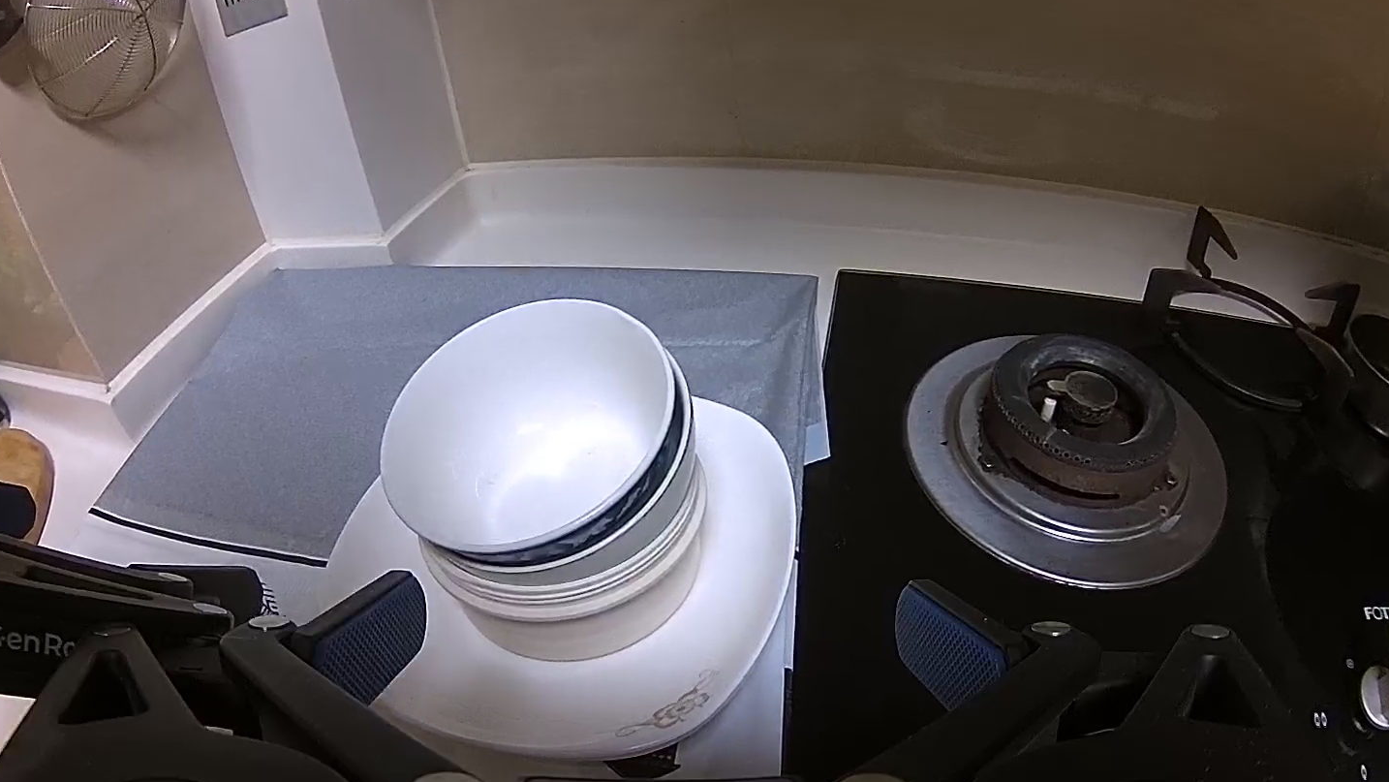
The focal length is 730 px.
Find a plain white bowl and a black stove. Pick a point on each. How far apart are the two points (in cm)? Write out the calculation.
Plain white bowl: at (542, 412), depth ~ 30.3 cm
Black stove: at (1258, 513), depth ~ 30.8 cm
Gap across the image ~ 39.7 cm
Depth gap = 30.8 - 30.3 = 0.5 cm
Distance = sqrt(gap across the image**2 + depth gap**2) = sqrt(39.7**2 + 0.5**2) = 39.7 cm
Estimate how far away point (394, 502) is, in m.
0.250
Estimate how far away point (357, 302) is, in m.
0.566
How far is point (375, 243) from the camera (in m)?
0.573
